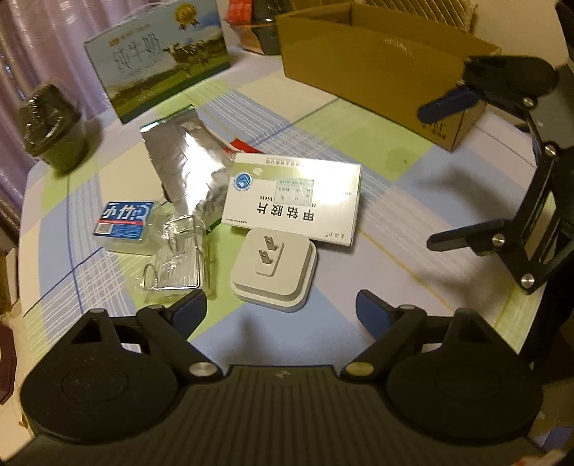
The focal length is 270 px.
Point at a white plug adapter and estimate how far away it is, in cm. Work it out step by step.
Location: (273, 267)
Edges: (236, 258), (311, 278)
Size in the image = sqrt((311 - 236)^2 + (278 - 258)^2) = 78 px
Actual size: about 6.1 cm
Distance = focal length * actual size / size in the image = 270 * 6.1 / 78 = 21.1 cm
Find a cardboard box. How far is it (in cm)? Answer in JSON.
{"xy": [389, 62], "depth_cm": 26.6}
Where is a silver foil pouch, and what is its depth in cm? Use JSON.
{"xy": [192, 165], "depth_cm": 26.4}
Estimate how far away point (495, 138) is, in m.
0.302
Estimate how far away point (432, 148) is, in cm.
30.0
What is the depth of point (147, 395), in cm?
4.7
